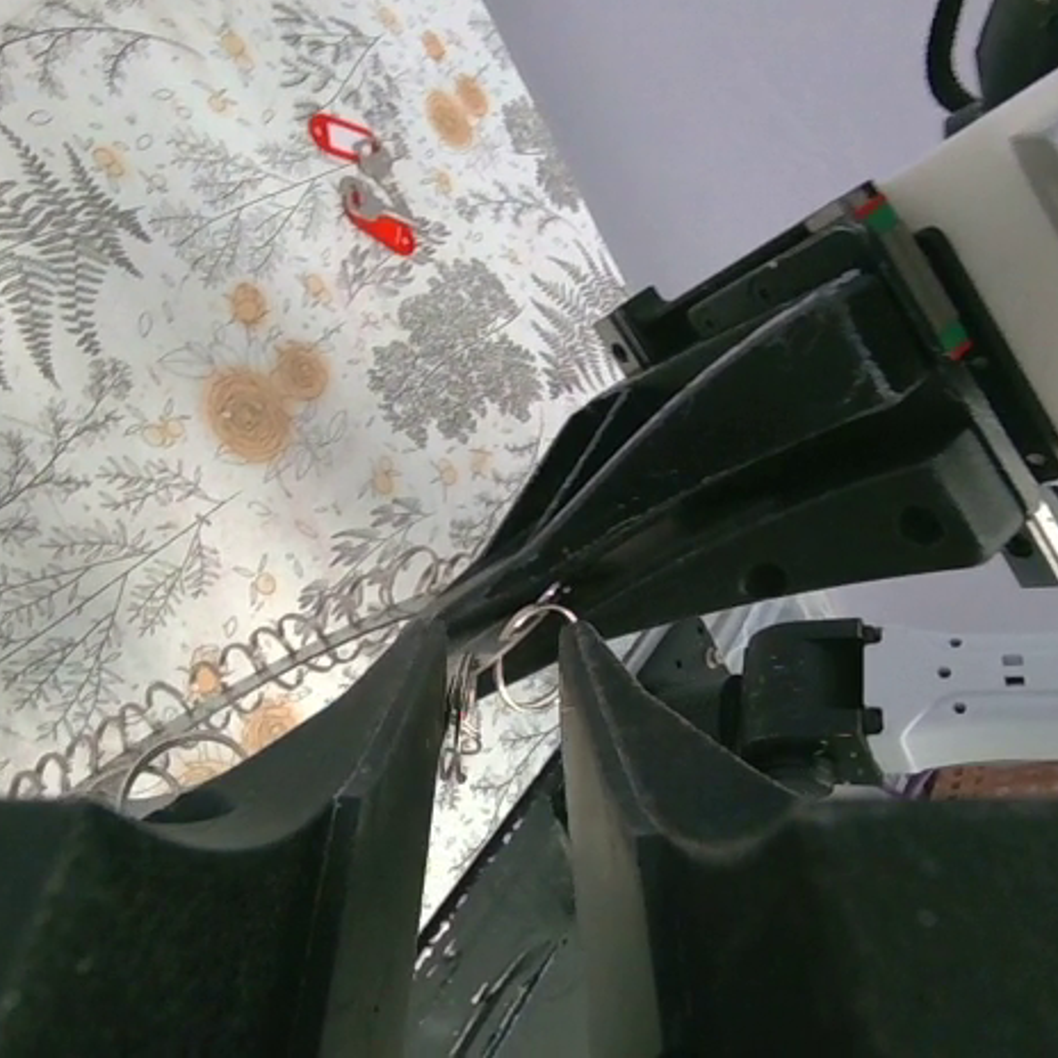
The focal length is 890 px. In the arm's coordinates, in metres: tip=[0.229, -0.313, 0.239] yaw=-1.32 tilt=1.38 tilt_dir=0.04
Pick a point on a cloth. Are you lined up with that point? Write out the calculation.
Cloth: at (140, 436)
Going straight down, the gripper lands at: (1, 764)
Gap right in the image ≈ 0.024 m
Gap up in the image ≈ 0.131 m
Image right, in the arm's axes = (cos(yaw), sin(yaw)) = (cos(-1.32), sin(-1.32)) = (0.248, -0.969)
Image up, in the arm's axes = (-sin(yaw), cos(yaw)) = (0.969, 0.248)
Move = gap right × image right + gap up × image up = 0.024 × (0.248, -0.969) + 0.131 × (0.969, 0.248) = (0.133, 0.009) m
Goal = tip + move = (0.229, -0.313) + (0.133, 0.009) = (0.362, -0.304) m
Length of the move = √(0.133² + 0.009²) = 0.133 m
Lined up (within 0.02 m)? 0.133 ≥ 0.02, so no
